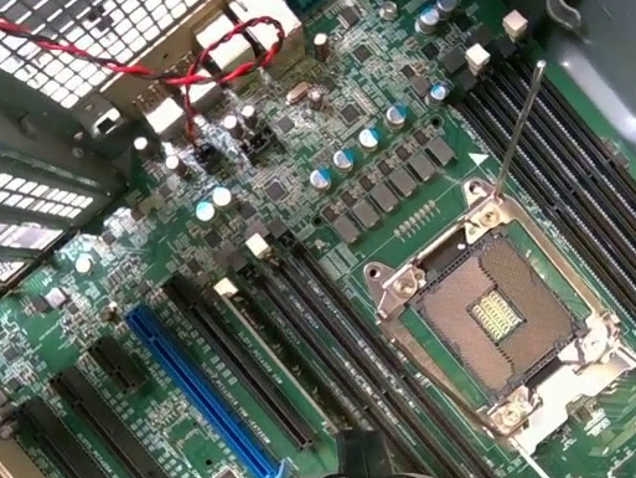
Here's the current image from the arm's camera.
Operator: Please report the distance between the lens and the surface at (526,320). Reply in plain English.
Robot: It's roughly 20.5 centimetres from the lens.
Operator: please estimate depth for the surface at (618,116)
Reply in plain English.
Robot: Estimated at 20.8 centimetres.
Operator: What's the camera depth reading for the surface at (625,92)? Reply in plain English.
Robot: 19.9 centimetres or so.
